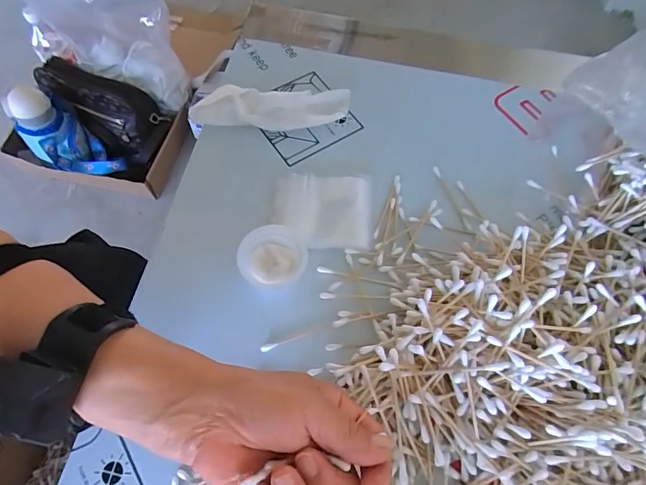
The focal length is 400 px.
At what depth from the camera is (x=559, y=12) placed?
1.306 metres

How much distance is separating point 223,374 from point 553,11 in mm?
1571

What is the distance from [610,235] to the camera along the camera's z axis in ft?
1.107

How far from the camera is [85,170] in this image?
824 millimetres

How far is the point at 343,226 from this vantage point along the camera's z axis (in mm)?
354

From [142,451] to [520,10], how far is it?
62.42 inches

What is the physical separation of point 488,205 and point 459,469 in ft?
0.778

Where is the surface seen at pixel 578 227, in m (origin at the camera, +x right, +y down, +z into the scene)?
(0.216, -0.013, 0.342)

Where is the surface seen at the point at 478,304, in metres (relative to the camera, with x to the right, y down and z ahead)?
(0.109, 0.044, 0.284)

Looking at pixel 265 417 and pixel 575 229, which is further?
pixel 575 229

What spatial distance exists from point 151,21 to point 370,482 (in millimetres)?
789

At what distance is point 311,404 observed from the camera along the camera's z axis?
22.6 cm

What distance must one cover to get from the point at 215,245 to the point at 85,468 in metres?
0.346

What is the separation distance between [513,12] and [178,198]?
1340 mm

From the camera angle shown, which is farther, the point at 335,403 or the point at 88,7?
the point at 88,7

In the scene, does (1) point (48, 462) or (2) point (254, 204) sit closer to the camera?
(2) point (254, 204)

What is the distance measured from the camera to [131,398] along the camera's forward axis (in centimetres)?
22.9

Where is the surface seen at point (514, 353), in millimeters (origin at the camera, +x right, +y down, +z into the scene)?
(125, 72, 264)

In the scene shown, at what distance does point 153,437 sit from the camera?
22.9cm

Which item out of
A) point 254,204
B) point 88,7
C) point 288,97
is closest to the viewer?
point 288,97

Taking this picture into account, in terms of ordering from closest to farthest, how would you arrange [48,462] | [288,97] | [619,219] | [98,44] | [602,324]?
[602,324] < [619,219] < [288,97] < [48,462] < [98,44]

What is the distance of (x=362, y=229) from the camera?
1.169 ft

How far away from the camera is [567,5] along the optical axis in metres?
1.284
